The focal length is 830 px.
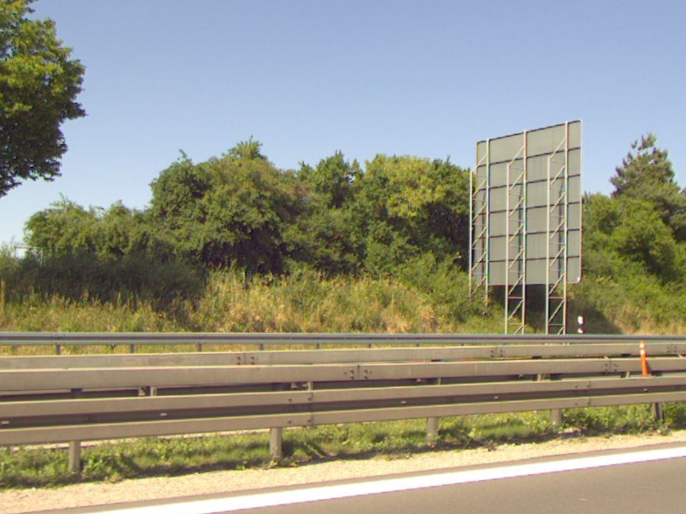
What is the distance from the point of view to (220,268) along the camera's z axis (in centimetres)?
2737

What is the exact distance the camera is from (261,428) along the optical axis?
7.68 meters

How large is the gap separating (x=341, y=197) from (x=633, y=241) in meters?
18.5

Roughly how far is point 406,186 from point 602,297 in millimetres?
11502

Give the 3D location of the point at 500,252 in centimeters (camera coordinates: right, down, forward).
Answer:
(616, -14, 3443)

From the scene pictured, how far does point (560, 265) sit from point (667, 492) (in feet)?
89.7

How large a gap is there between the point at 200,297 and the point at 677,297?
28.6m

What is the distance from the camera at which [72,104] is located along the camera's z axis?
23.6m

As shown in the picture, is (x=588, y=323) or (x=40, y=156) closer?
(x=40, y=156)

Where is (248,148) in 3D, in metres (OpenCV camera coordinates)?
(-3.97, -4.31, 34.43)

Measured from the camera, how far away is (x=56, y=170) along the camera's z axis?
24.5m

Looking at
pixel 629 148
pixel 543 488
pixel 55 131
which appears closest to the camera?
pixel 543 488

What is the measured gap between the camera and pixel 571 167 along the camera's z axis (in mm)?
33525

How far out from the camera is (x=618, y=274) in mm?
44535

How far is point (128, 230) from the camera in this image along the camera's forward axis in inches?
1164

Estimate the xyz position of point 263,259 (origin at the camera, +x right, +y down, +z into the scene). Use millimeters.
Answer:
(-3032, 109, 31197)

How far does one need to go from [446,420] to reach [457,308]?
25.9 m

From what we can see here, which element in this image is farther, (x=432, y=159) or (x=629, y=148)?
(x=629, y=148)

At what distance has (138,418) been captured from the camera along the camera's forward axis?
6.55 meters

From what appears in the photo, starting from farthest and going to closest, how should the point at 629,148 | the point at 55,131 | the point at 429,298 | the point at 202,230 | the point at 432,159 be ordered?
the point at 629,148
the point at 432,159
the point at 429,298
the point at 202,230
the point at 55,131

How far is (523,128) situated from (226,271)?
48.2ft

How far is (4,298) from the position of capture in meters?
22.3
